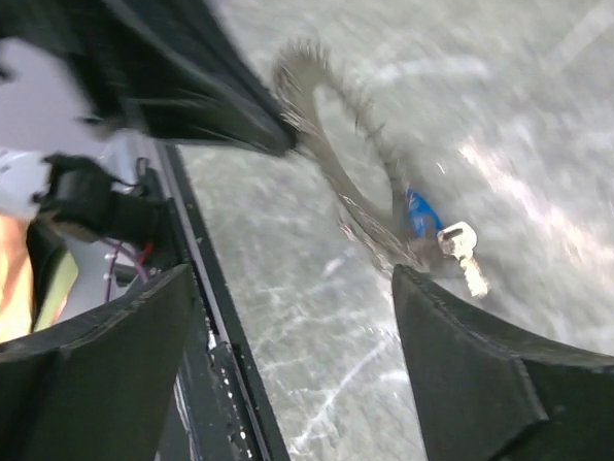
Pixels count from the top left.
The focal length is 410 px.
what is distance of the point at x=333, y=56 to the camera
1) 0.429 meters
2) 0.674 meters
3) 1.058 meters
1)
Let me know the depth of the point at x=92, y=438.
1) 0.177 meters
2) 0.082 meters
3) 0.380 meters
2)
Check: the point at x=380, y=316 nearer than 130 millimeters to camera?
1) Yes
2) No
2)
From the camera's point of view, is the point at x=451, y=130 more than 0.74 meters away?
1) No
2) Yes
1)
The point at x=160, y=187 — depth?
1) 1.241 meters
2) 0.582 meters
2)
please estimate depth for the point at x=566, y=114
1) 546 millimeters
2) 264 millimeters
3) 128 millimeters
2)
